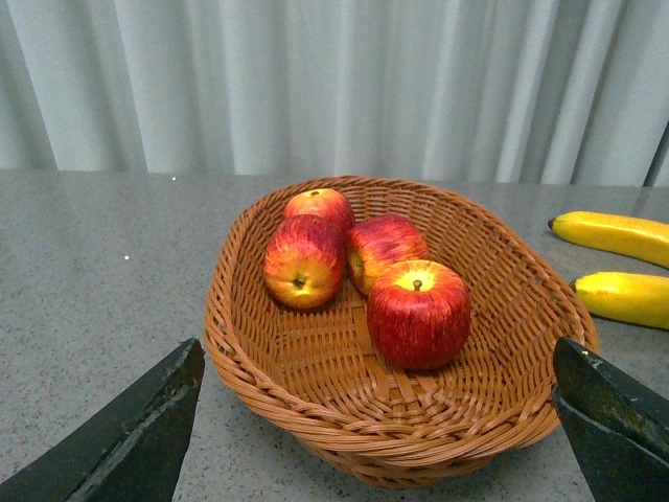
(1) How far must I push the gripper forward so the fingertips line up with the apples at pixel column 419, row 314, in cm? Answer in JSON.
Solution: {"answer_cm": 11.7}
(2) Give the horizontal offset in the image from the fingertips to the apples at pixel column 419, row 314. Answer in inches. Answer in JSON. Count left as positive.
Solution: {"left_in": -1.6}
